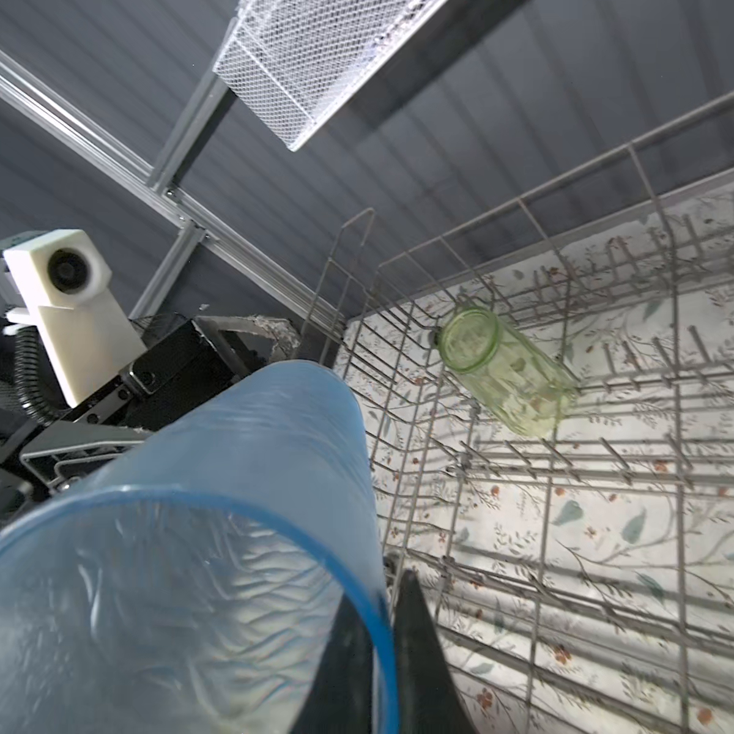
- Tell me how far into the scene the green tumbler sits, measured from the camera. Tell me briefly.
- 0.358 m.
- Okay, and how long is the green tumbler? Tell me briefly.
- Around 0.154 m, longest side.
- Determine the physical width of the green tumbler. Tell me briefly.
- Around 0.070 m, I'd say.
